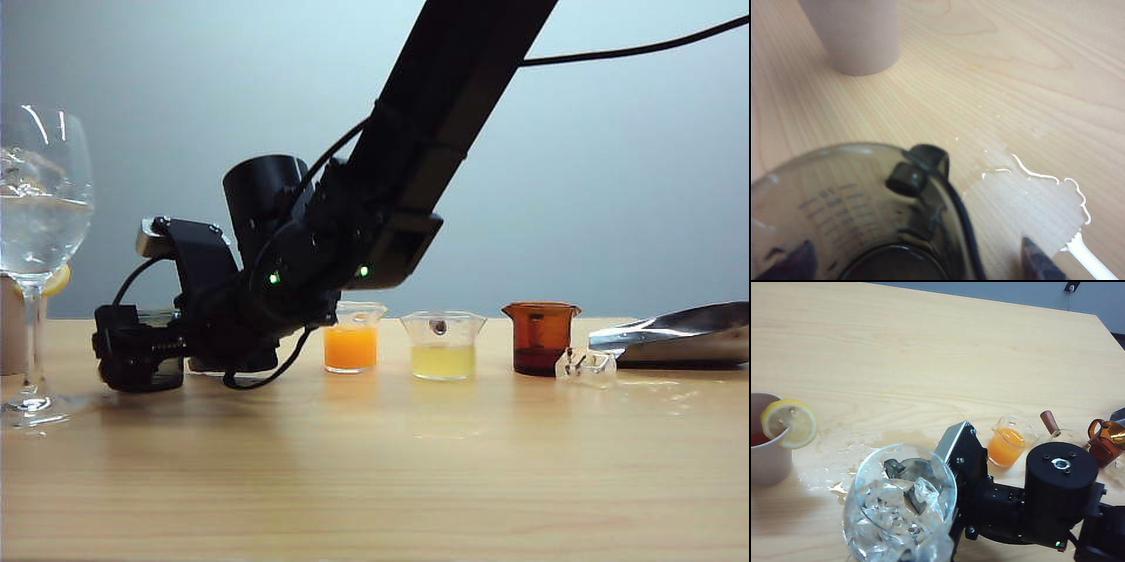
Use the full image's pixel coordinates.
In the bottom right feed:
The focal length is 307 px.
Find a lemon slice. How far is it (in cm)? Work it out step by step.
Position in the image: (790, 423)
Edge pixels: (789, 398), (789, 449)
Size in the image = 449 - 398 = 51 px
Real size: about 5.1 cm
Distance = focal length * real size / size in the image = 307 * 5.1 / 51 = 30.7 cm
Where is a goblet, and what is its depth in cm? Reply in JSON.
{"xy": [901, 506], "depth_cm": 19.7}
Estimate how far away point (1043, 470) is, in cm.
26.3
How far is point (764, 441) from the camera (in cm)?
36.1
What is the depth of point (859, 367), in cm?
52.5
